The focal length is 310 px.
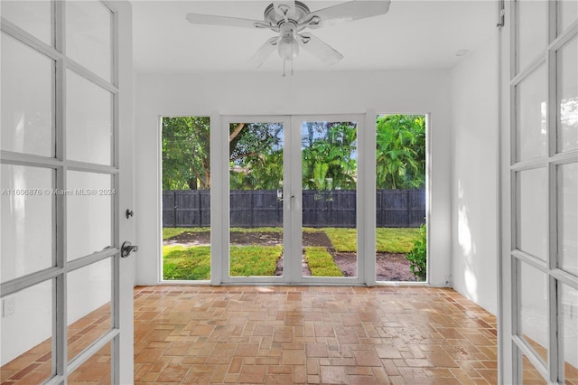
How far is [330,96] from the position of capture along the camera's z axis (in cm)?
384

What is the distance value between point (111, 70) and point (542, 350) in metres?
1.84

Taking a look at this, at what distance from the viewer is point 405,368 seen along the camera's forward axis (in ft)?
6.85

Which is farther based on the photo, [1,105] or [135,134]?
[135,134]

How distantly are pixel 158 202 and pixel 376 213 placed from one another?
8.95ft

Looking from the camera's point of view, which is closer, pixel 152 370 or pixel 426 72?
pixel 152 370

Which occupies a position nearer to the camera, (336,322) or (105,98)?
(105,98)

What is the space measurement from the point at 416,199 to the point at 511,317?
285 centimetres

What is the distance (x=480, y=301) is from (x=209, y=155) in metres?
3.45

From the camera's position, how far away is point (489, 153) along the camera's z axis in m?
3.01

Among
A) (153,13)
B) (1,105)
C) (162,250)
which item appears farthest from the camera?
(162,250)

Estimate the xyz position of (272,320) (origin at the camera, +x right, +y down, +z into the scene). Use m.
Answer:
(-0.15, 1.18, 2.84)

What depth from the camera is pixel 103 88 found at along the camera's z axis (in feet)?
3.89

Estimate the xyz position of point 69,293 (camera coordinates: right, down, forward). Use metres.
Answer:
(-0.71, 0.33, 1.00)

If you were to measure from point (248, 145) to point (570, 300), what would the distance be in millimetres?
3438

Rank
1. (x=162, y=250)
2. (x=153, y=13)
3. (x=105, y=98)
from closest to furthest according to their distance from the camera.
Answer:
(x=105, y=98) → (x=153, y=13) → (x=162, y=250)

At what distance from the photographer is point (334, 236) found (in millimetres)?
3912

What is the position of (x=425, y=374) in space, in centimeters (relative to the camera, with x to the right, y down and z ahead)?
(89, 119, 202)

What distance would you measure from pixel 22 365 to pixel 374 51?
353cm

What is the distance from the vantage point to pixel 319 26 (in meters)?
2.00

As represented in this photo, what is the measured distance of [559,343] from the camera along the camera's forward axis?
2.95ft

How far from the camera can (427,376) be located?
2.00 metres

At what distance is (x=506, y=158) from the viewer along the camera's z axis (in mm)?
1215
